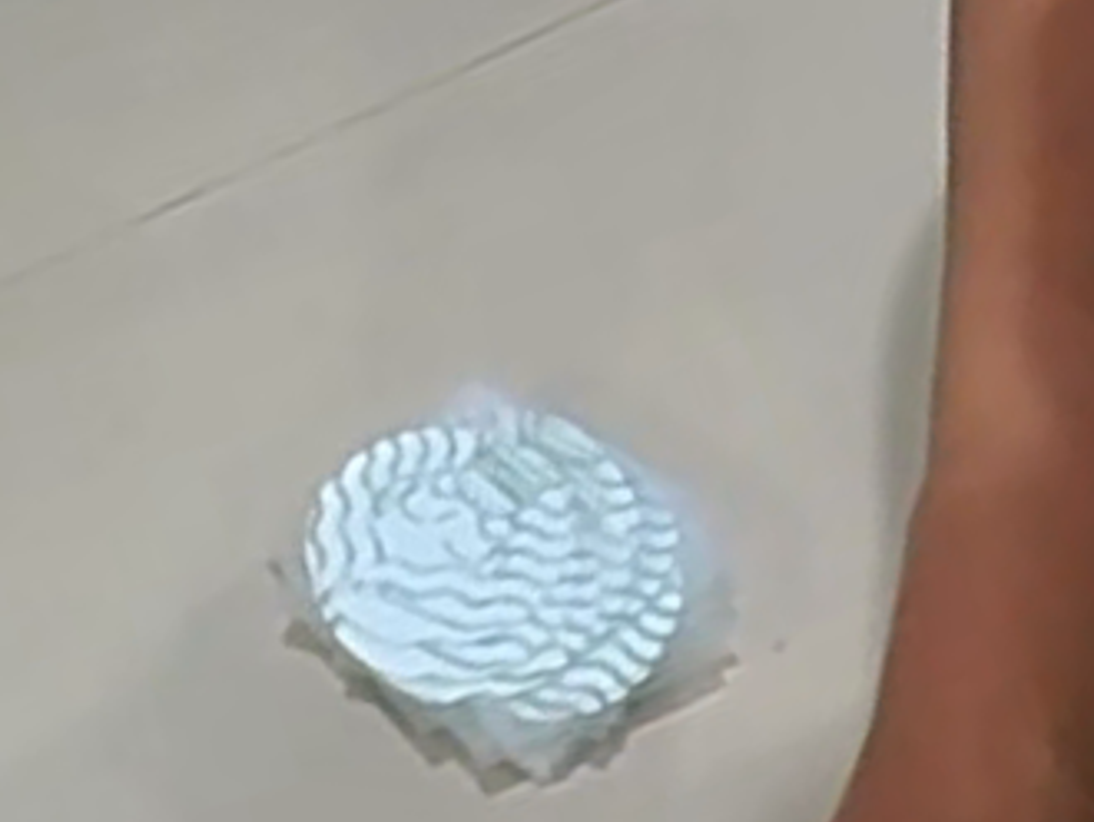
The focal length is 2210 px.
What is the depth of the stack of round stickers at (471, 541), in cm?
58.8
